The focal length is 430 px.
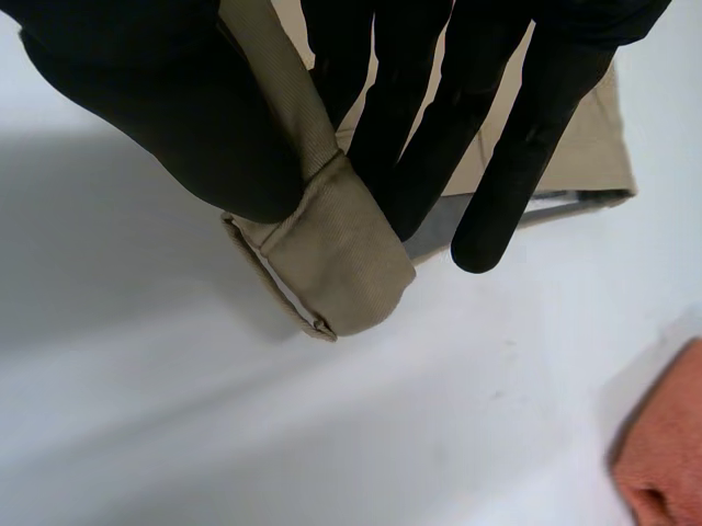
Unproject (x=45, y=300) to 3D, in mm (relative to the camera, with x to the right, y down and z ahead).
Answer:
(-123, 17, 174)

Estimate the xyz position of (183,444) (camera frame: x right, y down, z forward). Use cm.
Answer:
(-7.3, 8.3, 19.1)

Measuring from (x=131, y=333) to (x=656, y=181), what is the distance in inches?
17.80

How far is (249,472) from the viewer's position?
202mm

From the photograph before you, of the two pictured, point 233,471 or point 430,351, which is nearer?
point 233,471

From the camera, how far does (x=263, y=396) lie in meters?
0.208

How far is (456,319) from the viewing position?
0.263 metres

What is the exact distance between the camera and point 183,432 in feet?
0.629

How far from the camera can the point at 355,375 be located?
0.229m

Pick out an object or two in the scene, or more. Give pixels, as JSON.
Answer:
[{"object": "tan cloth", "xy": [335, 251]}]

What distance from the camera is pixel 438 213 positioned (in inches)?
10.44

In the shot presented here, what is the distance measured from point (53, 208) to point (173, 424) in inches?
4.16

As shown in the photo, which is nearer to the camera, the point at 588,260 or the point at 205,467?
the point at 205,467

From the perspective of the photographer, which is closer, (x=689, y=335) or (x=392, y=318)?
(x=392, y=318)

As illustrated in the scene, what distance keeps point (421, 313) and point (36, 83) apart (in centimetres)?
21.6

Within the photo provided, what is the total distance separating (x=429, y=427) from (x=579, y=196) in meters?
0.220

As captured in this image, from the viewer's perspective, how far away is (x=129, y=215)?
0.629 feet

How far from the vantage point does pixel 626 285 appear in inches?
14.12
